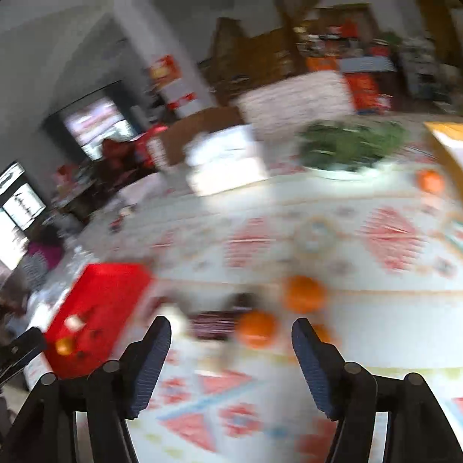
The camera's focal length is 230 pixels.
Depth comparison between the orange at <255, 327> and the red tray: which is farther? Answer in a sentence. -> Of the two, the orange at <255, 327> and the red tray, the farther is the red tray.
What's the minimum gripper opening that fits around the orange at <255, 327>? No need to be exact. Answer in a sentence. -> The estimated width of the orange at <255, 327> is 3 centimetres.
